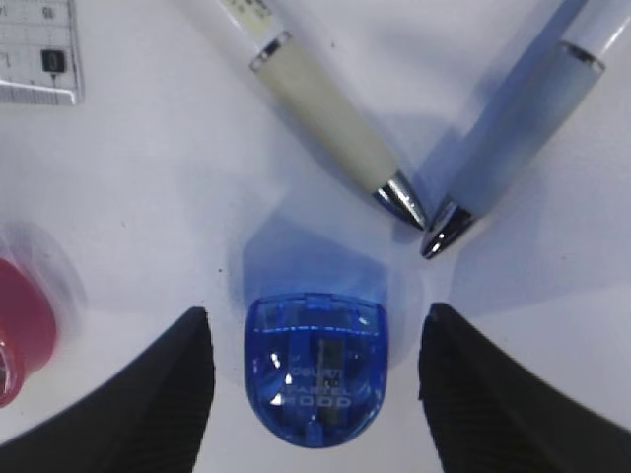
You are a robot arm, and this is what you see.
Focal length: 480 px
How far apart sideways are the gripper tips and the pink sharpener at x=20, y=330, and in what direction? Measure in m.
0.076 to the left
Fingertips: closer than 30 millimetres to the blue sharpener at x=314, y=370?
Yes
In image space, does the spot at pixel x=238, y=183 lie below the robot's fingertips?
No
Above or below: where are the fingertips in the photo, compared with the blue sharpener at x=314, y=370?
Above
